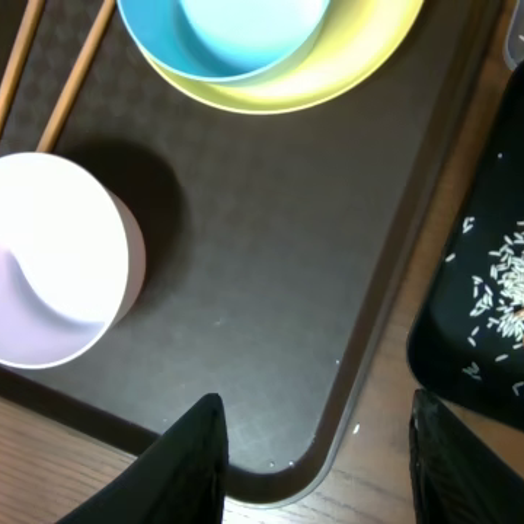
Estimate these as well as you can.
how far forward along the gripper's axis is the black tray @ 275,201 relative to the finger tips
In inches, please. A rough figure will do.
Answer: 8
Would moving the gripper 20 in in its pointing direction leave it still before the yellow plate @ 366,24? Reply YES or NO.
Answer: NO
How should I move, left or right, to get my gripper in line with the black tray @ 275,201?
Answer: left
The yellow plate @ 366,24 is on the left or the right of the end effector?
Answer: right
